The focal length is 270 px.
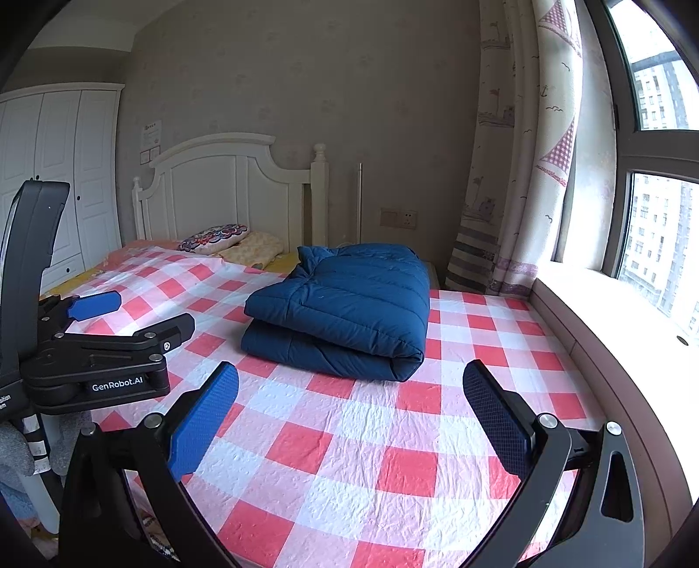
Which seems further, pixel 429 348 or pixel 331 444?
pixel 429 348

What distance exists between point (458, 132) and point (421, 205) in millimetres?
410

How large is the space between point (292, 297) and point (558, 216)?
1.960ft

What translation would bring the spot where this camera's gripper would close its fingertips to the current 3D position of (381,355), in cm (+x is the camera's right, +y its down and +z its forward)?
(3.5, 4.3, 19.1)

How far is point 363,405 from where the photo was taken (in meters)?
0.30

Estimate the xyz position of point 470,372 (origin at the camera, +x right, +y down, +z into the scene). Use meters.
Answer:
(0.050, 0.035, 0.103)

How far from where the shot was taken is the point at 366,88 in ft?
3.35

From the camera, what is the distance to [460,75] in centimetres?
88.7

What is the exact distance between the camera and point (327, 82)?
104.0cm

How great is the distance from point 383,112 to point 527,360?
1184mm

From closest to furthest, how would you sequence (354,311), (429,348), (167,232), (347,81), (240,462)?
1. (240,462)
2. (354,311)
3. (429,348)
4. (347,81)
5. (167,232)

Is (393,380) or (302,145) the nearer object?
(393,380)

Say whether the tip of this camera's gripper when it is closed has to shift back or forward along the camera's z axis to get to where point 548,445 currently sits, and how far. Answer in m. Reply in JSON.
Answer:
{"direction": "back", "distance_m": 0.078}

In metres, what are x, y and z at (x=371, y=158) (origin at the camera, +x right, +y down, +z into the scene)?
(0.096, -0.621, 1.162)

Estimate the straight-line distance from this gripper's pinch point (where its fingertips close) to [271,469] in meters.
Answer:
0.18

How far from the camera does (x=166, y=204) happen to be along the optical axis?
1431 millimetres

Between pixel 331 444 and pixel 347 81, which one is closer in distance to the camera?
pixel 331 444

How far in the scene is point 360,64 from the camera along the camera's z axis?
97.1 cm

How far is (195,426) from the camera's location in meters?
0.07

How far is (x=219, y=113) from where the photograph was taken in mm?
1185

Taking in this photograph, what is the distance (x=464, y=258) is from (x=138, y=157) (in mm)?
2306

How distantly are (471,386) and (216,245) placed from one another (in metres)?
1.19

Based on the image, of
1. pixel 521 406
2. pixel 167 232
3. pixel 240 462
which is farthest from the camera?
pixel 167 232

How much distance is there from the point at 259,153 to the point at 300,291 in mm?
1191

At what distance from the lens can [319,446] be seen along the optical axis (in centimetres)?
24.6

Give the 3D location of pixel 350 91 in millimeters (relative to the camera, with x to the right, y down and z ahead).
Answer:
(-7, -956, 1044)

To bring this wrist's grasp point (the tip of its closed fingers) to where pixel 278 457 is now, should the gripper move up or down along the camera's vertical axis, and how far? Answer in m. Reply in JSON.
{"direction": "down", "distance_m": 0.133}
